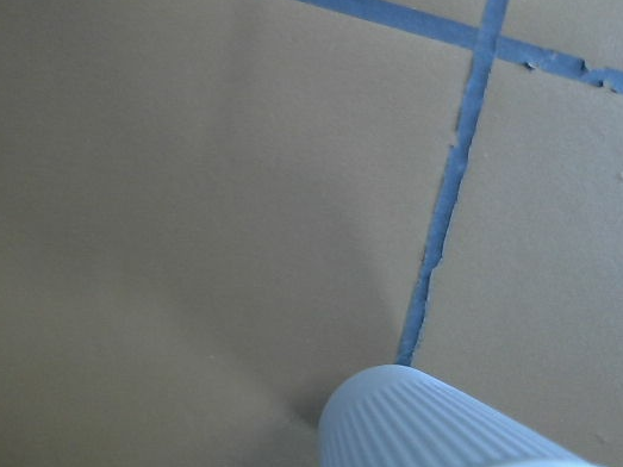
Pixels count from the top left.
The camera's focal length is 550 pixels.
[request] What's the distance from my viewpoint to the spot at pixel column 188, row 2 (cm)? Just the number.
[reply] 22.9
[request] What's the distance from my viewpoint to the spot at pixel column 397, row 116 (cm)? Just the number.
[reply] 24.5
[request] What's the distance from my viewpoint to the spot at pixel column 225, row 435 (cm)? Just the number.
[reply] 24.1
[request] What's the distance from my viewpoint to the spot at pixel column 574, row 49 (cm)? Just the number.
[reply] 25.6
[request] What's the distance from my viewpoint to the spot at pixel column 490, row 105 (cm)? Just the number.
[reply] 25.1
